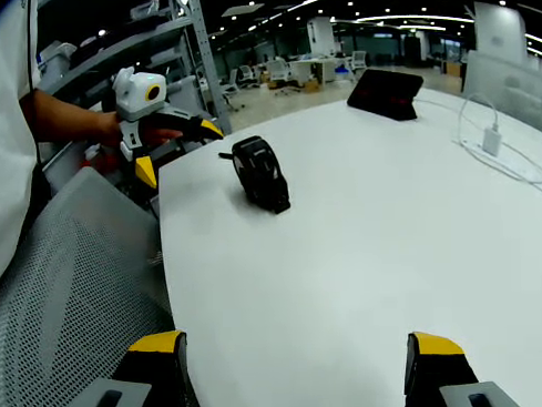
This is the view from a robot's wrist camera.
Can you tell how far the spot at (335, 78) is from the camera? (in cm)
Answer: 385.3 centimeters
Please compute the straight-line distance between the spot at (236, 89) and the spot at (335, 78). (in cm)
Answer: 214.0 centimeters
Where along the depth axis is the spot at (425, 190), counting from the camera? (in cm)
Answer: 26.8 centimeters
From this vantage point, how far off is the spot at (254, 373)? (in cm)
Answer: 15.0 centimeters
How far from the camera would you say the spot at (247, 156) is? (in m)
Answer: 0.293 meters
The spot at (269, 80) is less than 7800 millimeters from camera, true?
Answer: yes
